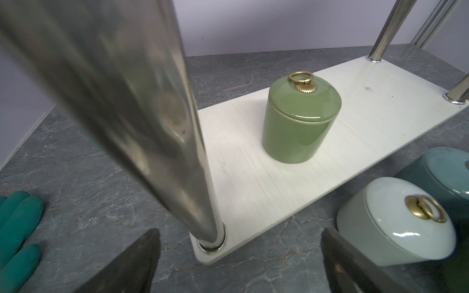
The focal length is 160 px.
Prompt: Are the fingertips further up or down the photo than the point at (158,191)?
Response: down

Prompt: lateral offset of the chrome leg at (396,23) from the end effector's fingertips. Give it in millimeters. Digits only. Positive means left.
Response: -292

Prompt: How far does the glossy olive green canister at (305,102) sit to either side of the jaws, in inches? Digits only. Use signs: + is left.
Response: -3

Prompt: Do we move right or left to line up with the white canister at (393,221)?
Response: right

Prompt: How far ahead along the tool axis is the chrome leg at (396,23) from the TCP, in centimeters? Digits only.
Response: 30

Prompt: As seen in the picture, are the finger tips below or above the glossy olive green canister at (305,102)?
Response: below

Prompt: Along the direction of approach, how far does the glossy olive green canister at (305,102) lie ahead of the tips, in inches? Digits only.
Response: 4

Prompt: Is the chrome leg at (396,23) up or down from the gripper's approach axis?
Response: up

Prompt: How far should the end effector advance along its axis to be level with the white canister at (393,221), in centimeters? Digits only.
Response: 4

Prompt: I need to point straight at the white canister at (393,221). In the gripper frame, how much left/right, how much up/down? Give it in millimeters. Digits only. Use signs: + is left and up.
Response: -144, -39

